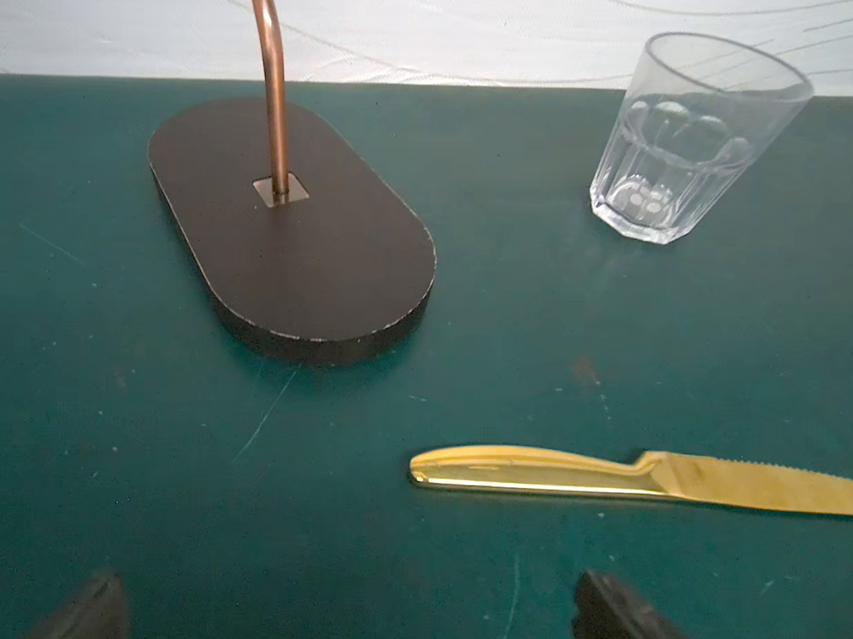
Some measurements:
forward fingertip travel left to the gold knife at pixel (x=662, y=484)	81 mm
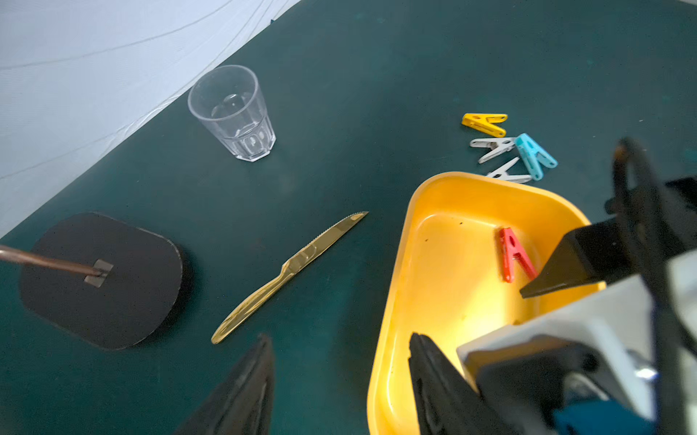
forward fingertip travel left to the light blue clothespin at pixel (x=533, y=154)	237 mm
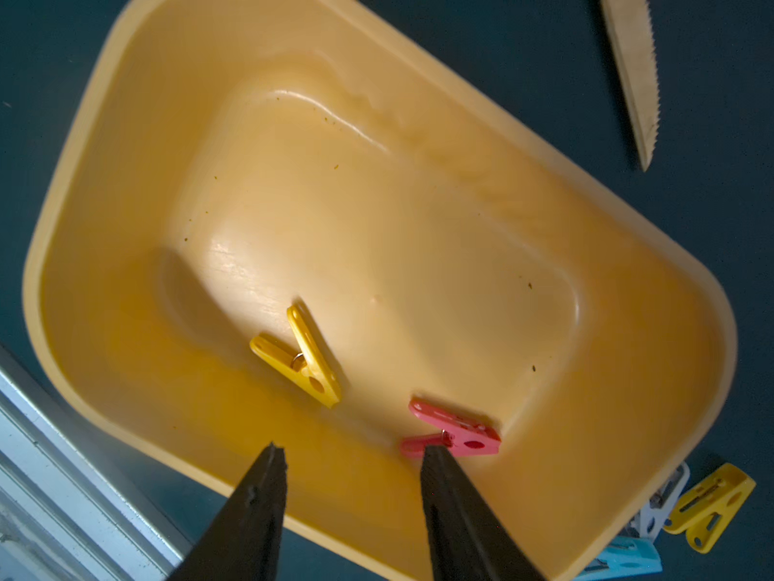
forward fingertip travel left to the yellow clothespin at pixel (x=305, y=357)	82 mm
